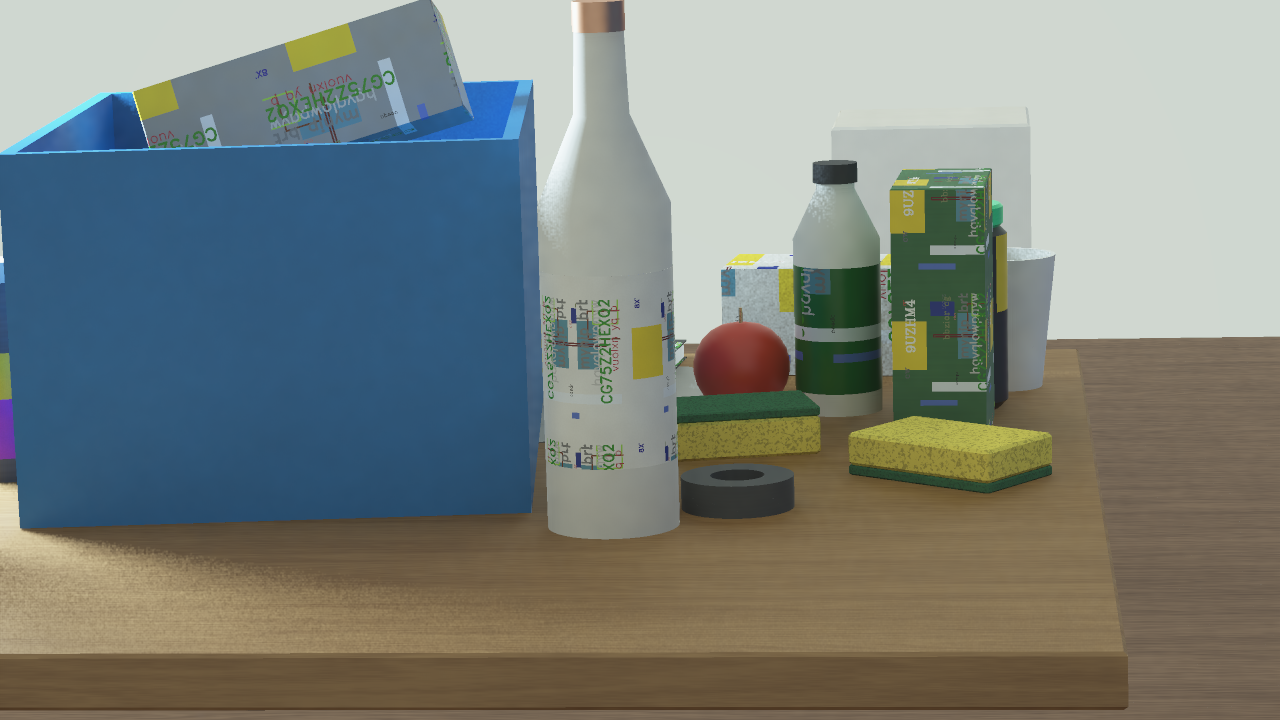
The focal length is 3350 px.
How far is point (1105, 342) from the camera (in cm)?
667.6
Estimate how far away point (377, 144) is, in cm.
192.5
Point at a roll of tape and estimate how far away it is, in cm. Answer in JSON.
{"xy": [737, 491], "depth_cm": 193.1}
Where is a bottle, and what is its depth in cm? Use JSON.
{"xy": [607, 307], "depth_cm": 186.8}
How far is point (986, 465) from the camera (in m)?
1.978
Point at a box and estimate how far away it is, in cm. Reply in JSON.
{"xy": [319, 88], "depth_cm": 213.6}
